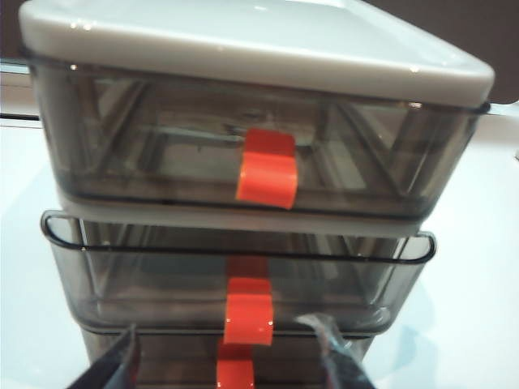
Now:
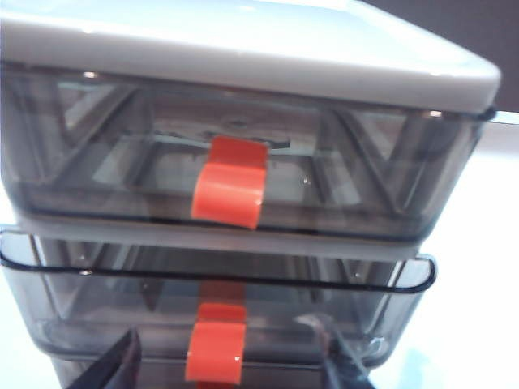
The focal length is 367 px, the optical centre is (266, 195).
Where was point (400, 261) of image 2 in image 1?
[403, 237]
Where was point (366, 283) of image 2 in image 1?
[372, 256]
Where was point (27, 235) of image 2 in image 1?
[70, 219]
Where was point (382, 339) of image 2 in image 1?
[385, 309]
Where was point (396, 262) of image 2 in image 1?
[400, 239]
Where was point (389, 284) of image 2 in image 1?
[394, 257]
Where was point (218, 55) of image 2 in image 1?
[248, 58]
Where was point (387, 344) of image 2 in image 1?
[389, 312]
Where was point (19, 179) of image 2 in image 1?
[68, 168]
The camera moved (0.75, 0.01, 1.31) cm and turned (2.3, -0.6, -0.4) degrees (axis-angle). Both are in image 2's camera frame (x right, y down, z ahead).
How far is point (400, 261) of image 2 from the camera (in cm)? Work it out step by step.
Same point in image 1: (403, 237)
Lens distortion: small
Without the rotation = (403, 237) rotated by (-2.3, 0.6, 0.4) degrees = (408, 253)
Disparity in x = 408 - 400 = 8 px, too small to triangulate
Depth: about 11.8 cm
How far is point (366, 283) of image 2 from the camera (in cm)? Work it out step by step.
Same point in image 1: (372, 256)
Lens distortion: small
Without the rotation = (372, 256) rotated by (-2.3, 0.6, 0.4) degrees = (377, 272)
Disparity in x = 377 - 366 = 11 px
Pixels from centre = 377 - 266 = 111 px
Depth = (focal length * move right - pixels from centre * move ahead) / disparity = (367 * 0.75 - 111 * 1.31) / 11 = (275.25 - 145.41) / 11 = 129.84 / 11 = 11.8 cm
